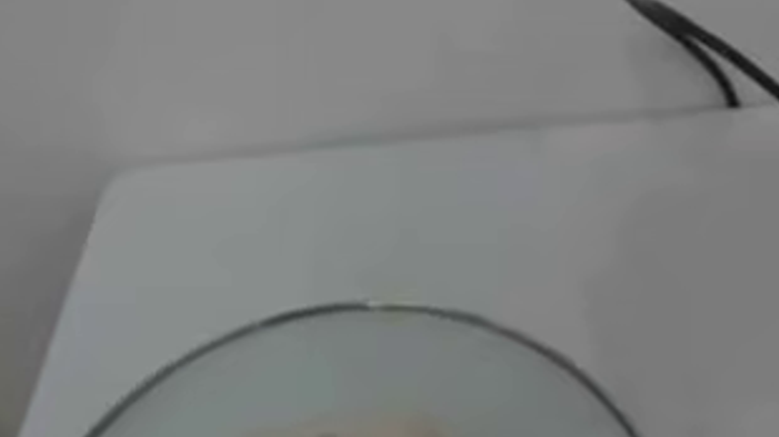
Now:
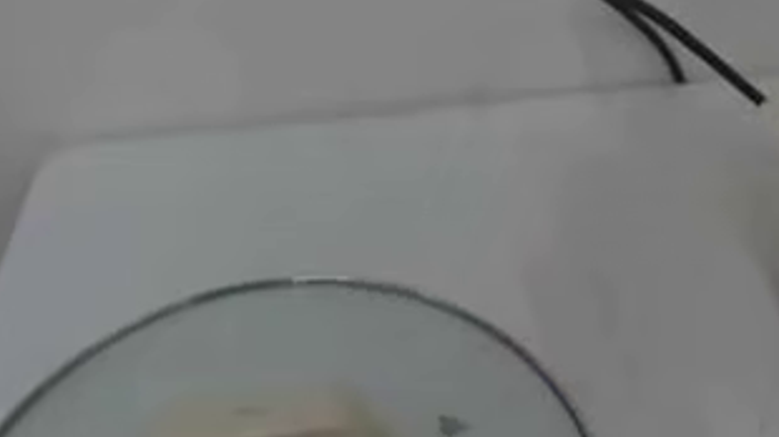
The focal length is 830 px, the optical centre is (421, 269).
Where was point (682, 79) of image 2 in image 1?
[736, 103]
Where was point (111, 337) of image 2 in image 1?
[184, 358]
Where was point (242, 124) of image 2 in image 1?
[304, 150]
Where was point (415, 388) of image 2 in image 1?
[481, 412]
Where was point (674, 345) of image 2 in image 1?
[738, 372]
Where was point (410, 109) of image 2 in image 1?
[469, 135]
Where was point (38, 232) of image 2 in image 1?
[111, 254]
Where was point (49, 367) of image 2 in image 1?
[124, 387]
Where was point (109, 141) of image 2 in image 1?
[176, 166]
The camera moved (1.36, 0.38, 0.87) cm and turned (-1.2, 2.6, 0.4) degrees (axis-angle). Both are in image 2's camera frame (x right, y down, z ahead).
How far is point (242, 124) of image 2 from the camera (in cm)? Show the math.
In image 1: (304, 150)
Lens distortion: small
Without the rotation = (304, 150) rotated by (1.2, -2.6, -0.4) degrees = (264, 132)
Parallax in x = 264 − 242 = 22 px
Pixels from centre = 264 − 421 = -157 px
Depth = (focal length × move right − pixels from centre × move ahead) ÷ parallax = (830 × 1.36 − (-157) × 0.87) ÷ 22 = (1128.8 − (-136.59)) ÷ 22 = 1265.39 ÷ 22 = 57.5 cm
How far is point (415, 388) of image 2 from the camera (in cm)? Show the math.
In image 1: (481, 412)
Lens distortion: small
Without the rotation = (481, 412) rotated by (1.2, -2.6, -0.4) degrees = (444, 394)
Parallax in x = 444 − 415 = 29 px
Pixels from centre = 444 − 421 = 23 px
Depth = (focal length × move right − pixels from centre × move ahead) ÷ parallax = (830 × 1.36 − 23 × 0.87) ÷ 29 = (1128.8 − 20.01) ÷ 29 = 1108.79 ÷ 29 = 38.2 cm
